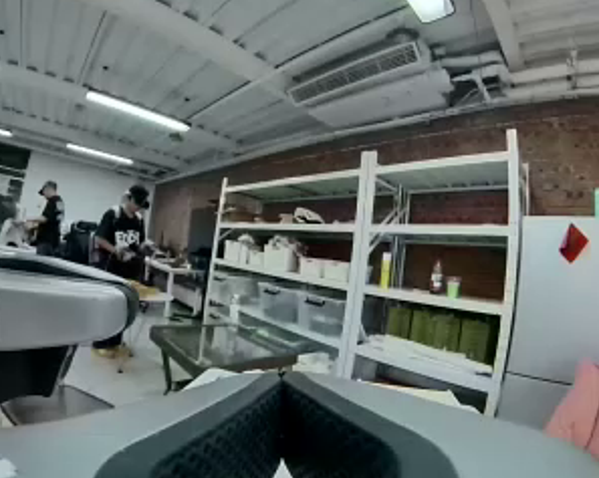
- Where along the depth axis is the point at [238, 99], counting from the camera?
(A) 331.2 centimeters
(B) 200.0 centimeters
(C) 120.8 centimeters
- A
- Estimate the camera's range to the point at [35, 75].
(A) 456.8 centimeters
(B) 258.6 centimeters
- B
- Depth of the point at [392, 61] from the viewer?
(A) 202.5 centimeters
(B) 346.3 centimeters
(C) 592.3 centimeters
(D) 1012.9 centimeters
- A
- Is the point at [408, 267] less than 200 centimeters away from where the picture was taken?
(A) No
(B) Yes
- A
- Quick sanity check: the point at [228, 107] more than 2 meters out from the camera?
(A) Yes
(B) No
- A
